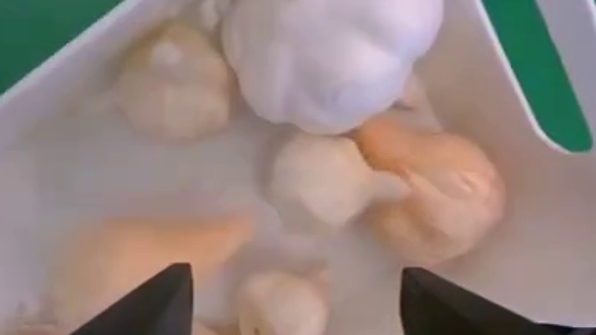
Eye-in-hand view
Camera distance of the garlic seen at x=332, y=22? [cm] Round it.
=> 13
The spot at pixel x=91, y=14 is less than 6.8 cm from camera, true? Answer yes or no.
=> No
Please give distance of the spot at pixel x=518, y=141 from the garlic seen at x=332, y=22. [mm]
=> 68
